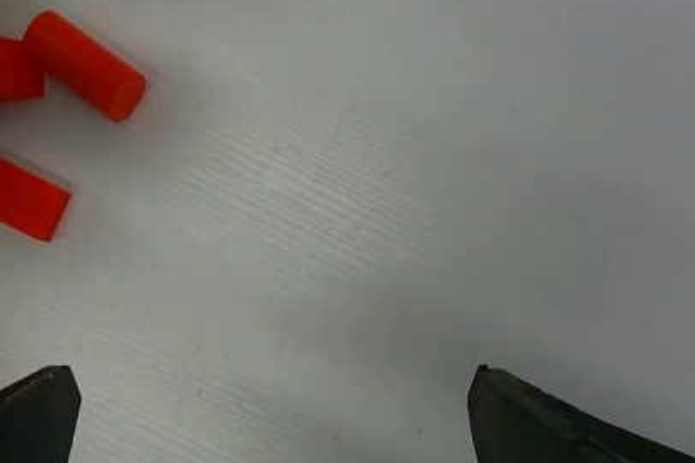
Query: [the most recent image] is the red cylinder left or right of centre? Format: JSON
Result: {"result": "left"}
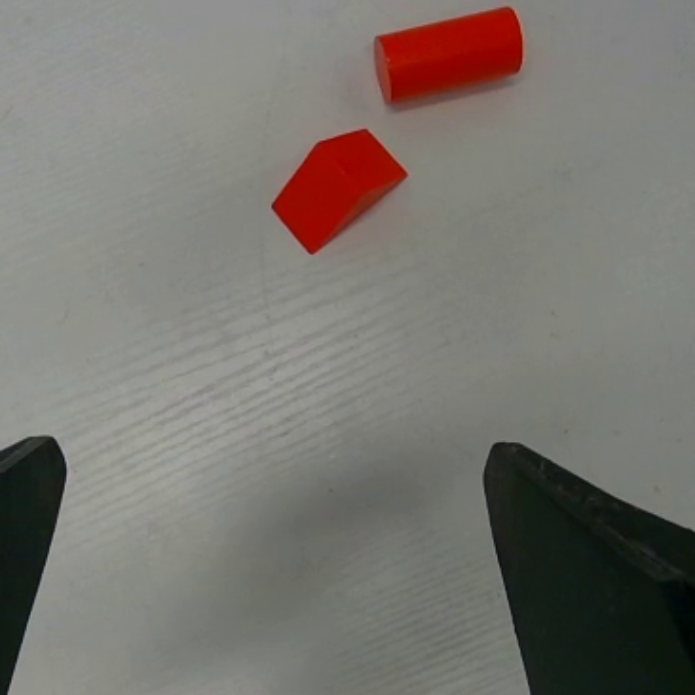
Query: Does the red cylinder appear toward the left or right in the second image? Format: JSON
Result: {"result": "right"}
